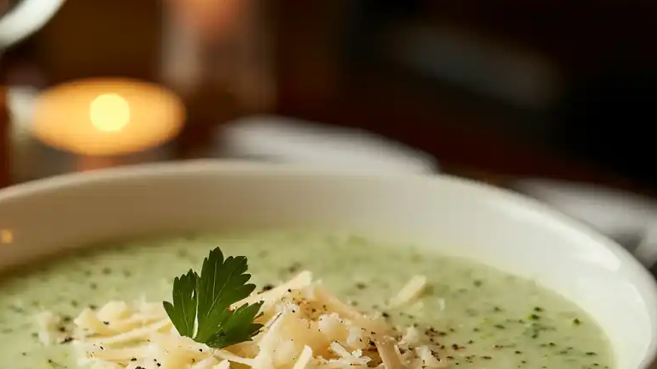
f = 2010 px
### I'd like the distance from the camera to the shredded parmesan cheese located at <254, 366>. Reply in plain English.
That's 37.1 cm.

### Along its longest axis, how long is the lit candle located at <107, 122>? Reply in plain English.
That's around 4.7 cm.

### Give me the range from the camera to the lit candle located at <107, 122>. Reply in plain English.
Roughly 62.7 cm.

